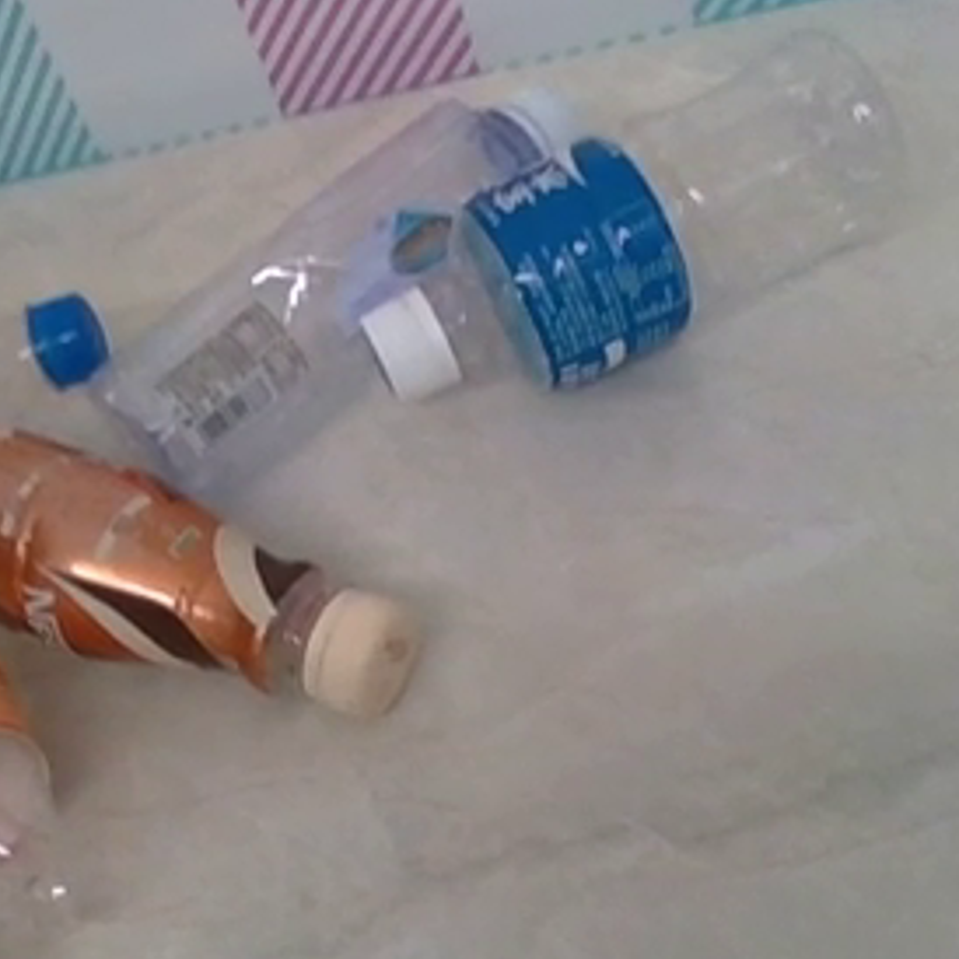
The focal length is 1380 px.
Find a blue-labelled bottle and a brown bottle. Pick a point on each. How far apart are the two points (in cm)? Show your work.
Blue-labelled bottle: pixel (586, 260), depth ≈ 38.1 cm
Brown bottle: pixel (78, 551), depth ≈ 37.5 cm
Difference across the image ≈ 16.1 cm
Depth difference = 38.1 - 37.5 = 0.6 cm
Distance = sqrt(difference across the image^2 + depth difference^2) = sqrt(16.1^2 + 0.6^2) = 16.1 cm
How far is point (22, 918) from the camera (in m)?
0.337
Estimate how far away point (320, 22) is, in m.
0.557
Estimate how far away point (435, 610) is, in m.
0.391
